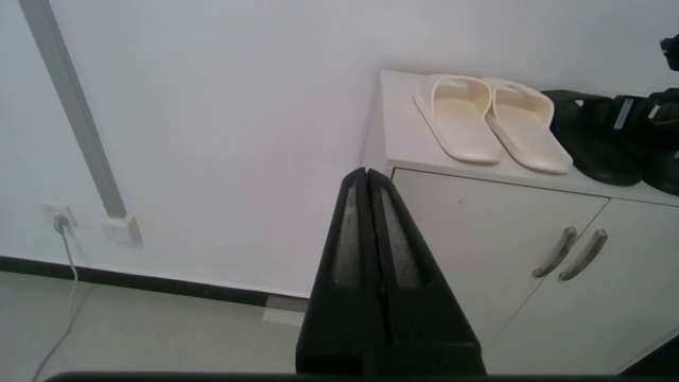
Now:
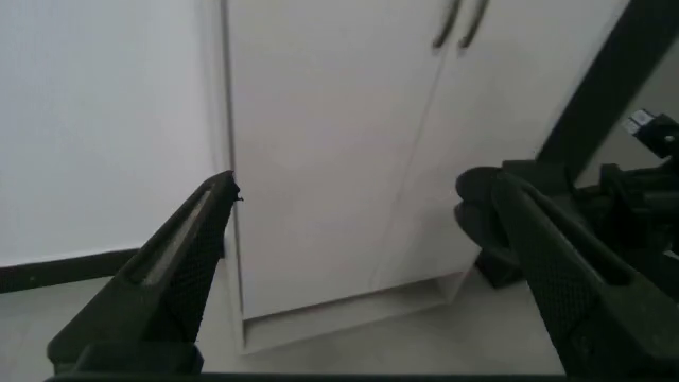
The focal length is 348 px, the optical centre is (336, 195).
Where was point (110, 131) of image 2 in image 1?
[282, 221]
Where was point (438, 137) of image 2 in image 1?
[529, 322]
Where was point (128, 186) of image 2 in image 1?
[282, 254]
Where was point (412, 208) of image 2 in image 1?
[494, 357]
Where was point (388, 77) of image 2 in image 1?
[493, 286]
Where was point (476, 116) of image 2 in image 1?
[569, 316]
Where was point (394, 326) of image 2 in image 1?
out of view
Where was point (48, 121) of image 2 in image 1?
[248, 209]
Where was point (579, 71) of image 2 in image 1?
out of view
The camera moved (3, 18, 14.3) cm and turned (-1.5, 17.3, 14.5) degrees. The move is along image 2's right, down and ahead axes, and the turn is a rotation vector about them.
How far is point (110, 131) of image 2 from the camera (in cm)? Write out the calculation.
Match in image 1: (282, 221)
Lens distortion: small
With the camera's turn undone = (282, 221) rotated by (1.5, -17.3, -14.5) degrees = (175, 242)
Disparity in y = 242 − 131 = 111 px
Pixels from centre = 242 − 195 = 47 px
Depth = (focal length × move down − pixels from centre × move ahead) / disparity = (348 × 18 − 47 × 14.3) / 111 = (6264 − 672.1) / 111 = 5591.9 / 111 = 50.4 cm
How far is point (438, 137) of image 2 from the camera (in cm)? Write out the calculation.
Match in image 1: (529, 322)
Lens distortion: small
With the camera's turn undone = (529, 322) rotated by (1.5, -17.3, -14.5) degrees = (429, 264)
Disparity in y = 264 − 137 = 127 px
Pixels from centre = 264 − 195 = 69 px
Depth = (focal length × move down − pixels from centre × move ahead) / disparity = (348 × 18 − 69 × 14.3) / 127 = (6264 − 986.7) / 127 = 5277.3 / 127 = 41.6 cm
